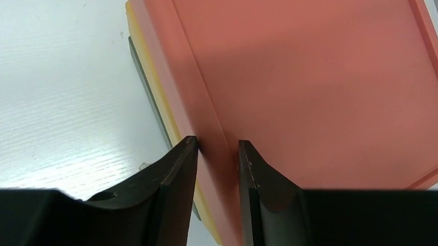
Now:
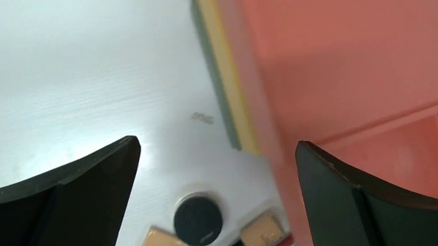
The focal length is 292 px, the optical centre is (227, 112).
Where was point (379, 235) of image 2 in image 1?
on the gripper
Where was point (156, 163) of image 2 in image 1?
hidden
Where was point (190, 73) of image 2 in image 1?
[133, 118]
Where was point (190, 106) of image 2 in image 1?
[136, 156]
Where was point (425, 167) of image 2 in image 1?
hidden
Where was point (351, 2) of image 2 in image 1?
[309, 62]
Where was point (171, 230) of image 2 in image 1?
out of view
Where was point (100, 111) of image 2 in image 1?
[24, 175]
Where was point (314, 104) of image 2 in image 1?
hidden
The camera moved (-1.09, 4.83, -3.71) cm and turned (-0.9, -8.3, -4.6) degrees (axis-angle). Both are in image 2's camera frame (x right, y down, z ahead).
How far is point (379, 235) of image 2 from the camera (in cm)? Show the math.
In image 1: it moves with the camera, so can't triangulate
Depth by eye ≈ 6.8 cm
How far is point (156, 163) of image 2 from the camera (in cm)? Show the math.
In image 1: hidden, so can't triangulate
Depth by eye ≈ 38.0 cm
